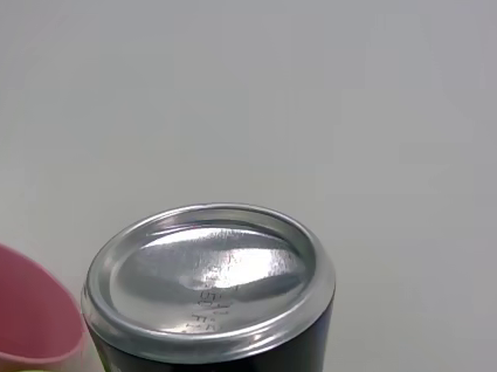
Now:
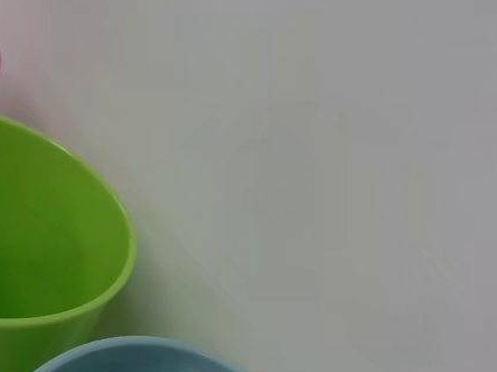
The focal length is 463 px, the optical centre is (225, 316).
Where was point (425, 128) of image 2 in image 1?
out of view
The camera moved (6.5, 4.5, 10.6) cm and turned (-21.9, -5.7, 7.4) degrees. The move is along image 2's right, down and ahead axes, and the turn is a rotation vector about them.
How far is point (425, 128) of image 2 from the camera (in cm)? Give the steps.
In image 1: out of view, so can't triangulate
Estimated depth: about 25.1 cm
